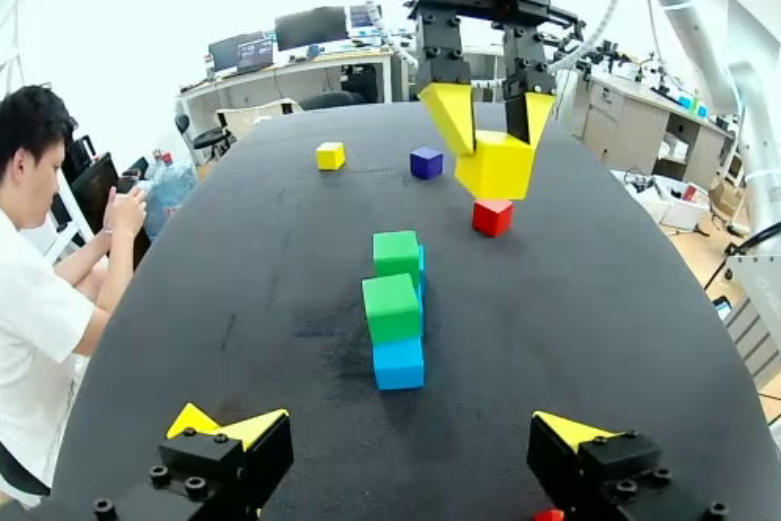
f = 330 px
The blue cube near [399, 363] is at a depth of 8 in.
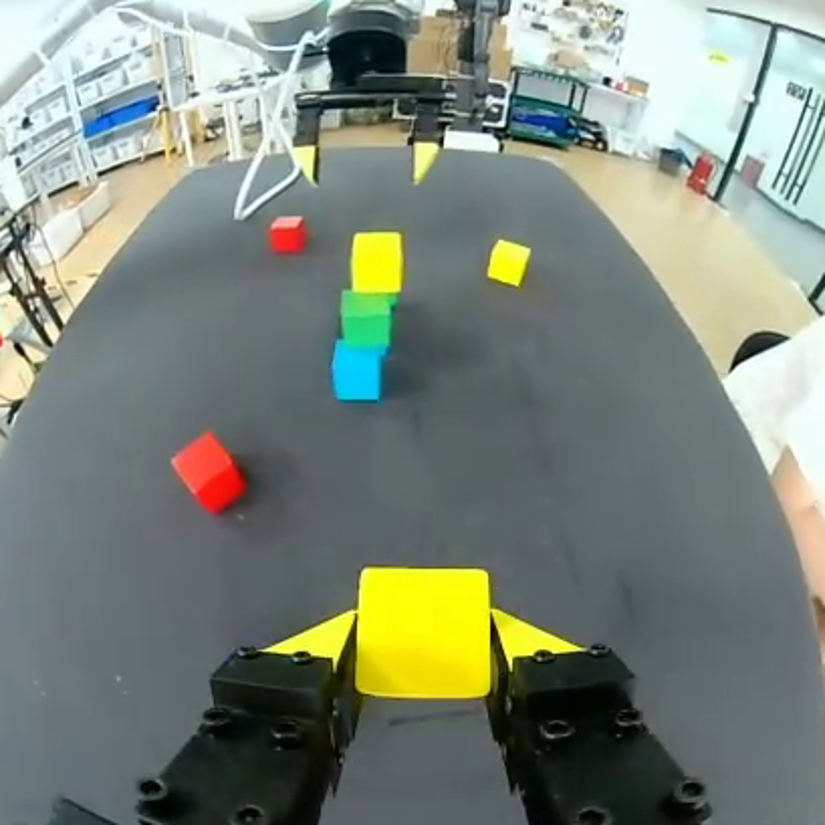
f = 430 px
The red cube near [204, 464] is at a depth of 9 in.
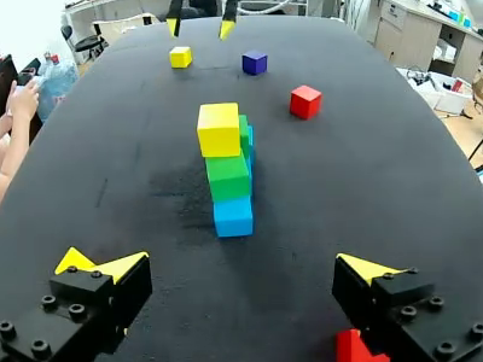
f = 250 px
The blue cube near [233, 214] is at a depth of 8 in.
